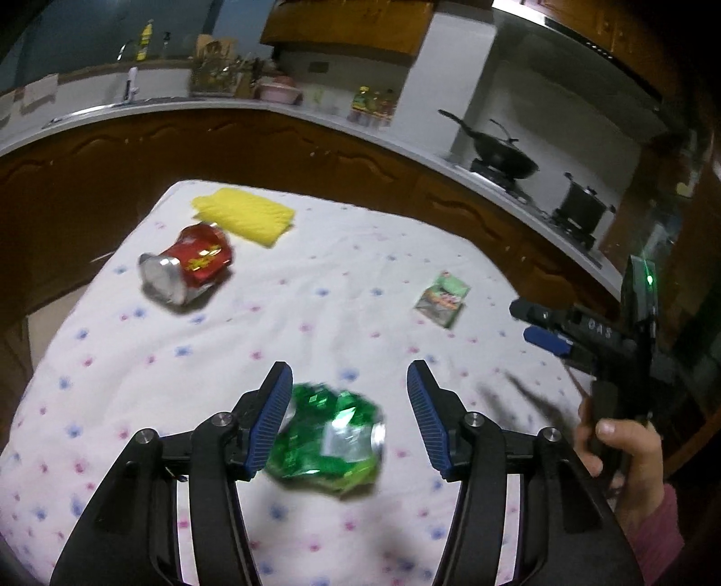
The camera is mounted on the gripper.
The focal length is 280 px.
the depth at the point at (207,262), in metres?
0.259 m.

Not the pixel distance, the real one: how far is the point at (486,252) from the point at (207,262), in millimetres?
954 mm.

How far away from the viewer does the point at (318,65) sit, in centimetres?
146.2 cm.

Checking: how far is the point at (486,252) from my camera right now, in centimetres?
93.5 cm.

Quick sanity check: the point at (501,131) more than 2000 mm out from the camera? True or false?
False.

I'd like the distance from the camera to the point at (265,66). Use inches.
52.7 in.

